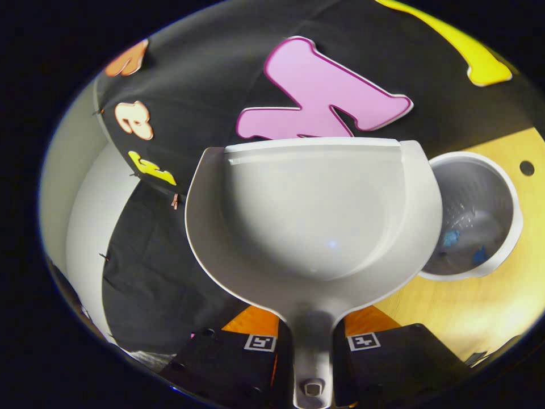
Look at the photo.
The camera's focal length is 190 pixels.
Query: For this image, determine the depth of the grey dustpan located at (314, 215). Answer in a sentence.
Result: I'd estimate 14.2 centimetres.
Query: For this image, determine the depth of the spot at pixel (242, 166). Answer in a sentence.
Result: I'd estimate 16.1 centimetres.
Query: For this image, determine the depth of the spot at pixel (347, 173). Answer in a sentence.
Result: I'd estimate 13.6 centimetres.
